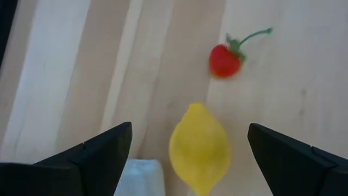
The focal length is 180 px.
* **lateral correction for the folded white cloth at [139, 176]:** left
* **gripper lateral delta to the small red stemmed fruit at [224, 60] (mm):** right 31
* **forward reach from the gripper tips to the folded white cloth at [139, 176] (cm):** 1.1
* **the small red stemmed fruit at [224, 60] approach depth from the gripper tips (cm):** 5.3
